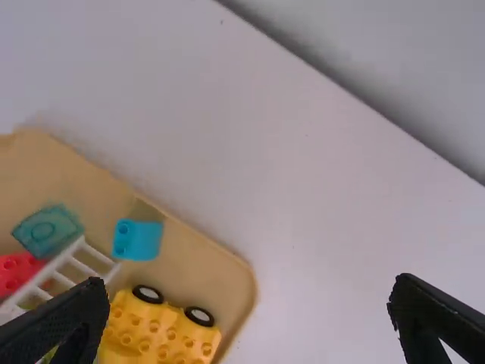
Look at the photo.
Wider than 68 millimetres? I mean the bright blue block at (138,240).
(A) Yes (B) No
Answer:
(B) No
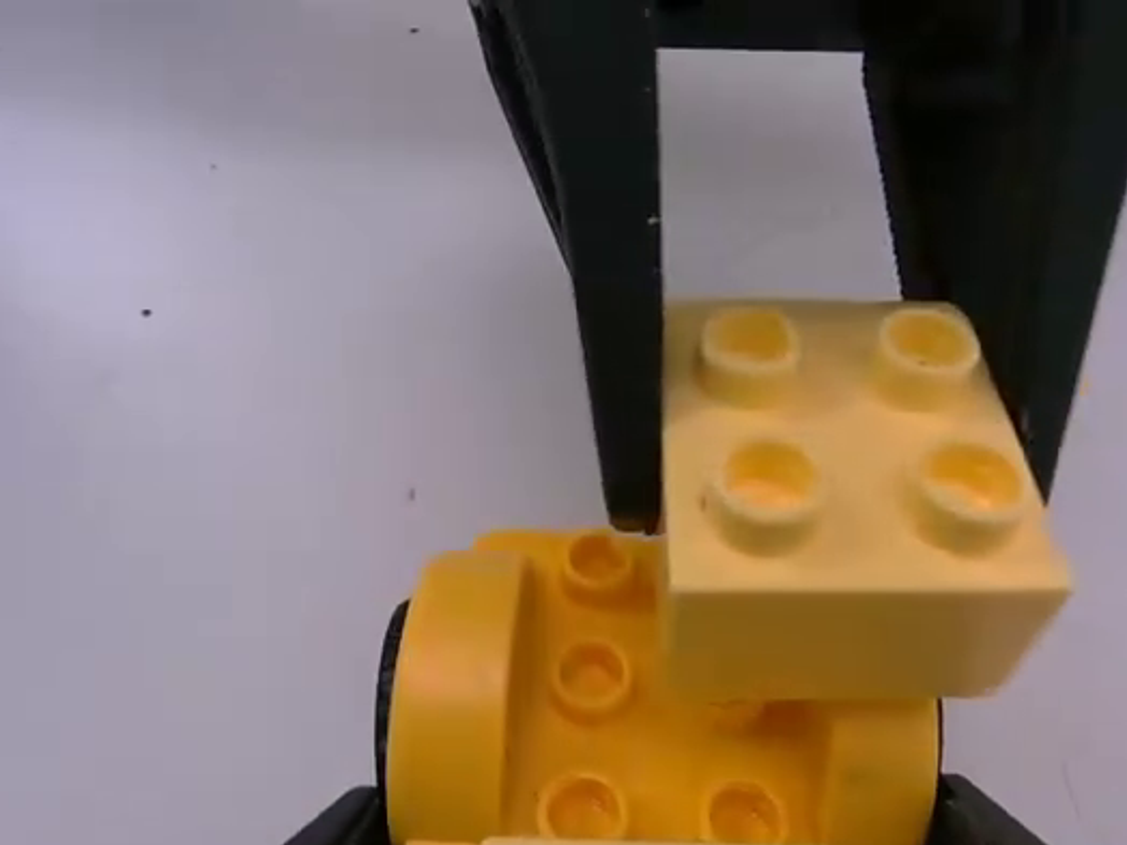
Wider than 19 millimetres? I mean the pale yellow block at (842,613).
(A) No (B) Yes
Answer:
(B) Yes
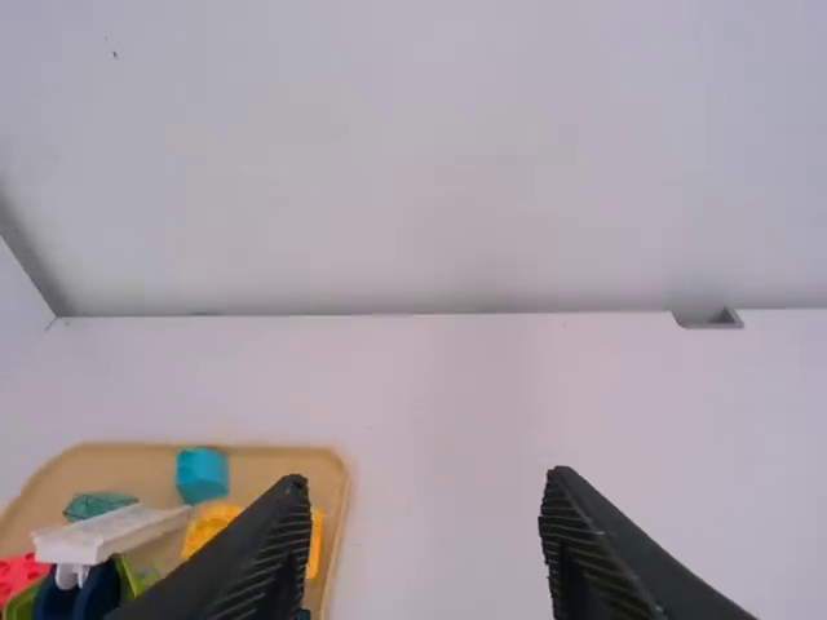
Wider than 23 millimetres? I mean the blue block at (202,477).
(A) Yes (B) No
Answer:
(A) Yes
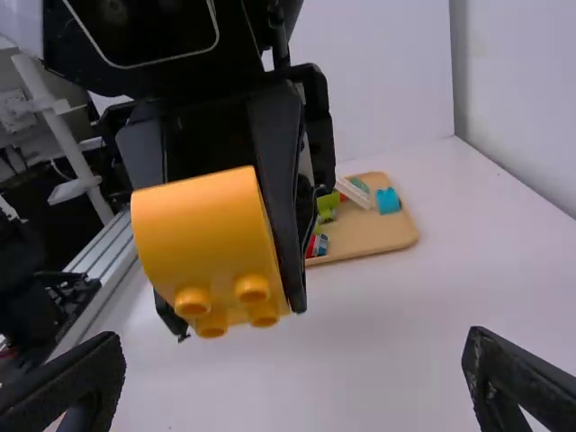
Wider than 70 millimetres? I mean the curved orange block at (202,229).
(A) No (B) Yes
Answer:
(A) No
